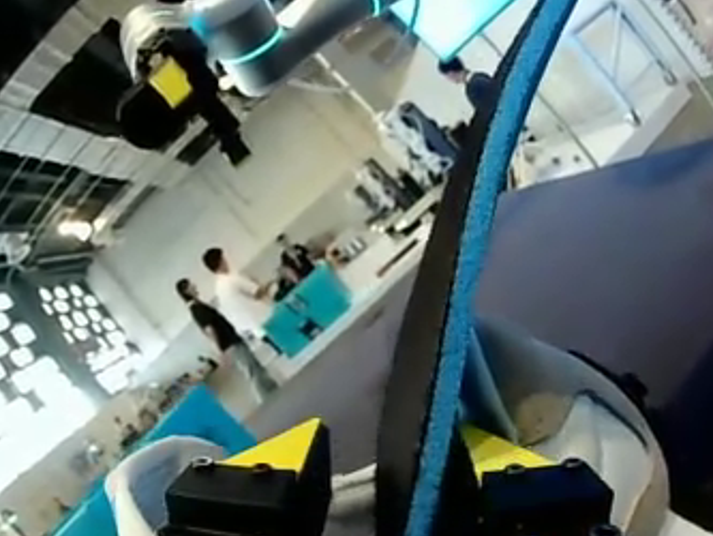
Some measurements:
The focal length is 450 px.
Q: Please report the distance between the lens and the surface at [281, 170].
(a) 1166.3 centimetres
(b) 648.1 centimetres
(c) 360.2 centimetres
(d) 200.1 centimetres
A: b
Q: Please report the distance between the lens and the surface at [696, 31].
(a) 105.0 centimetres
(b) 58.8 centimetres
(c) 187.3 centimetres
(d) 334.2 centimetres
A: c
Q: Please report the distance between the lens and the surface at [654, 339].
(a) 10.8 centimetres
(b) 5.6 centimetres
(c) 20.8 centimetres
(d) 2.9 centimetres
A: c
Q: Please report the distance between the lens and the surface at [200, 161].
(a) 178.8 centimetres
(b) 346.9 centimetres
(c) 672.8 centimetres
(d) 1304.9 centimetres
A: c
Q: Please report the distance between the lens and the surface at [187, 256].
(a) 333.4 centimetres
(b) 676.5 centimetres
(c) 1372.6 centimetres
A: b
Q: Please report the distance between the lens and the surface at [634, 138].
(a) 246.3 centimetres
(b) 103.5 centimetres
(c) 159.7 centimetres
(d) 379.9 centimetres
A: a
